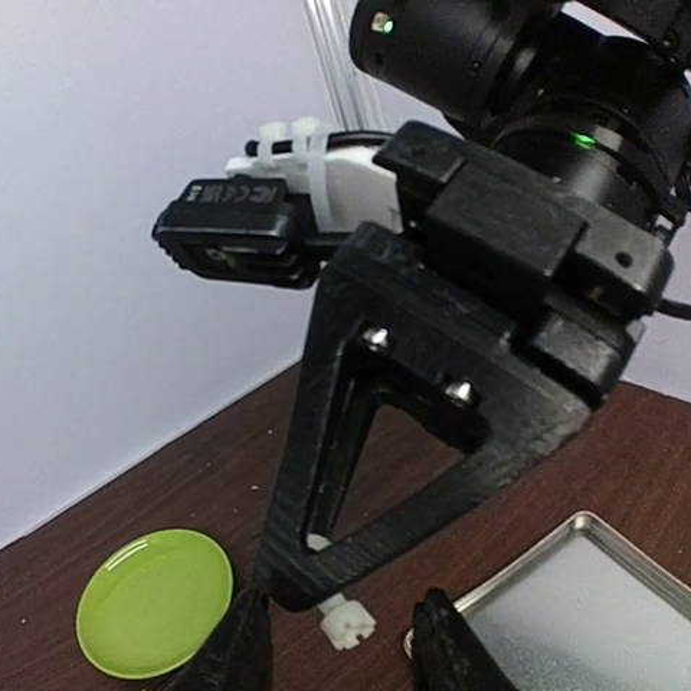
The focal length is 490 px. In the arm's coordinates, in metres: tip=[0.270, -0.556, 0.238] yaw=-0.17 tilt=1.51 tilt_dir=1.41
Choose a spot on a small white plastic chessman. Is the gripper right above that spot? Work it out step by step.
Small white plastic chessman: pixel (347, 625)
Where the gripper would land: (353, 636)
Offset right in the picture ≈ -0.001 m
Offset up in the picture ≈ 0.002 m
Picture right, in the arm's axes = (cos(yaw), sin(yaw)) = (cos(-0.17), sin(-0.17)) = (0.986, -0.169)
Picture up, in the arm's axes = (-sin(yaw), cos(yaw)) = (0.169, 0.986)
Move = offset right · picture right + offset up · picture up = -0.001 · (0.986, -0.169) + 0.002 · (0.169, 0.986) = (-0.001, 0.002) m
Target = tip + move = (0.270, -0.556) + (-0.001, 0.002) = (0.269, -0.554) m
Length of the move = √((-0.001)² + 0.002²) = 0.002 m
Lined up (within 0.02 m)? 0.002 < 0.02, so yes
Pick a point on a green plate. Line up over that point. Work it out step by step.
Green plate: pixel (159, 596)
Where the gripper would land: (353, 636)
Offset right in the picture ≈ -0.208 m
Offset up in the picture ≈ 0.164 m
Picture right, in the arm's axes = (cos(yaw), sin(yaw)) = (cos(-0.17), sin(-0.17)) = (0.986, -0.169)
Picture up, in the arm's axes = (-sin(yaw), cos(yaw)) = (0.169, 0.986)
Move = offset right · picture right + offset up · picture up = -0.208 · (0.986, -0.169) + 0.164 · (0.169, 0.986) = (-0.177, 0.197) m
Target = tip + move = (0.270, -0.556) + (-0.177, 0.197) = (0.093, -0.359) m
Length of the move = √((-0.177)² + 0.197²) = 0.265 m
Lined up already (within 0.02 m)? 0.265 ≥ 0.02, so no
